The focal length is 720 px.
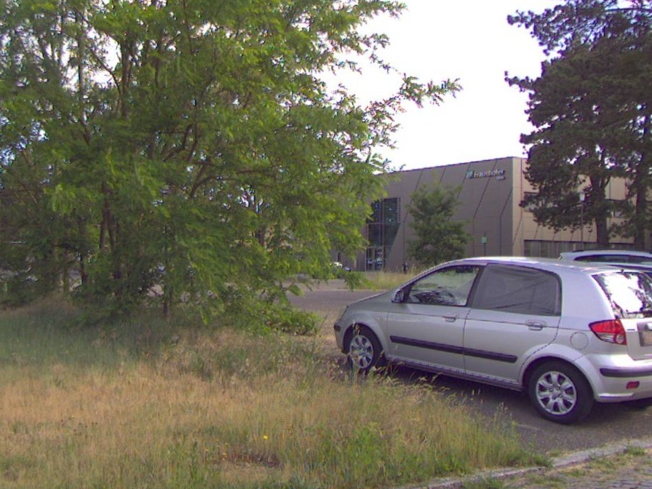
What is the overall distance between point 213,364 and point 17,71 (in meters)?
6.73

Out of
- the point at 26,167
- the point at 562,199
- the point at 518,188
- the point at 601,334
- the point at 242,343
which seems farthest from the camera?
the point at 518,188

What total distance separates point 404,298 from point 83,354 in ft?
12.8

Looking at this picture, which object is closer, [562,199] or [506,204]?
[562,199]

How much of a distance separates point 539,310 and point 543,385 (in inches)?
27.1

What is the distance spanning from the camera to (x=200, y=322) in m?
10.0

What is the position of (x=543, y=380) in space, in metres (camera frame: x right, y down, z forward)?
(2.02, 1.24, 7.39)

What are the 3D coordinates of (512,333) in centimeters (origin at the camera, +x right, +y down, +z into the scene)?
(179, 85, 760)

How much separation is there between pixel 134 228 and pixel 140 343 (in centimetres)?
266

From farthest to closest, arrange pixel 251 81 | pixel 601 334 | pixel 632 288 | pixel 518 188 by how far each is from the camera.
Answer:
pixel 518 188 > pixel 251 81 > pixel 632 288 > pixel 601 334

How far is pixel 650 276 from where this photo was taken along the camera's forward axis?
8.10m

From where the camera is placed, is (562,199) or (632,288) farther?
(562,199)

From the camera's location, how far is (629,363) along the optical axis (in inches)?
285

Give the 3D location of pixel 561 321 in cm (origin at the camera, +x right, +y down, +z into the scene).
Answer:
(215, 69, 730)

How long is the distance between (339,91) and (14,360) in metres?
7.91

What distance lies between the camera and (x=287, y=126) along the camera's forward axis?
9.50m

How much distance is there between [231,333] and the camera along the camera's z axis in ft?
31.2

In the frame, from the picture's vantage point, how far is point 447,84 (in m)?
11.5

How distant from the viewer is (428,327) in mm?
8316

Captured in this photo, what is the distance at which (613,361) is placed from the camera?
7.13 m

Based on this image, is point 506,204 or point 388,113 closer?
point 388,113

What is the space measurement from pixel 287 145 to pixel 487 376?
142 inches

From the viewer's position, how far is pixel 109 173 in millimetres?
8651
